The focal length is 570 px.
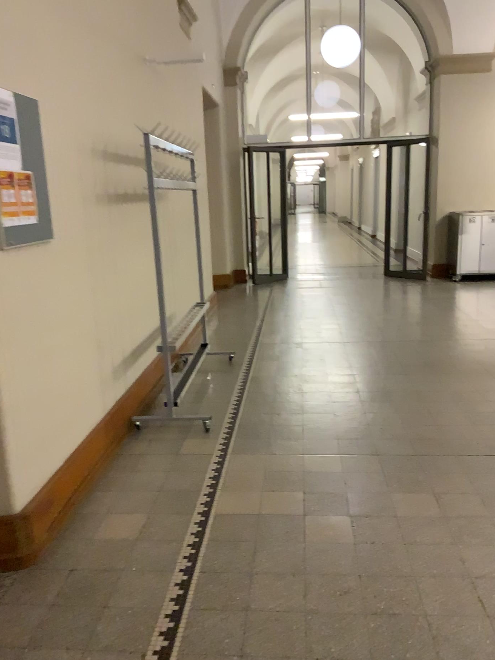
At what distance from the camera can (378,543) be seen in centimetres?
232

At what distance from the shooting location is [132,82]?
383 cm

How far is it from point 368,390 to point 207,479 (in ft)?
5.21

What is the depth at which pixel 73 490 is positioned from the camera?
2683mm

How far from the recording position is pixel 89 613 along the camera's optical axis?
2.00m

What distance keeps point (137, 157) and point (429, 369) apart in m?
2.68

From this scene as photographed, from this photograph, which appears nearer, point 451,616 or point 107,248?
point 451,616

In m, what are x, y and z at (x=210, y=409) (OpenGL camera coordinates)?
(-0.25, -0.53, -3.82)

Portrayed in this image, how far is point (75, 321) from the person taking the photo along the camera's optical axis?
284cm

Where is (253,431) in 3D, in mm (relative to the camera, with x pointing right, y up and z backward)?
(33, -612, -3473)

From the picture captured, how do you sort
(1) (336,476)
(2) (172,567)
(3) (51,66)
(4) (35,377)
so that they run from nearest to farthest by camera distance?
(2) (172,567)
(4) (35,377)
(3) (51,66)
(1) (336,476)

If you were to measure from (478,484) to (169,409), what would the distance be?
189 centimetres

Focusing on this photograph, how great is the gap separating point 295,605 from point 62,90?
95.6 inches

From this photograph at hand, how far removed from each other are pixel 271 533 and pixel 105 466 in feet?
3.59

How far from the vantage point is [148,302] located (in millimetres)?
4311

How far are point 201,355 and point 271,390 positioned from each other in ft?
3.42

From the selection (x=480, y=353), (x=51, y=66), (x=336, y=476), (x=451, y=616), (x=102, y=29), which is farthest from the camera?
(x=480, y=353)

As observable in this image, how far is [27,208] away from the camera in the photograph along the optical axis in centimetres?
229

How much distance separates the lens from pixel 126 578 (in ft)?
7.11

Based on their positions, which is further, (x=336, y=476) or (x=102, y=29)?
(x=102, y=29)

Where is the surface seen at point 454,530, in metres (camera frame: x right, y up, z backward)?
(0.86, -0.83, -2.38)

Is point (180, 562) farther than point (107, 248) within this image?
No

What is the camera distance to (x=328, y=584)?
2091mm
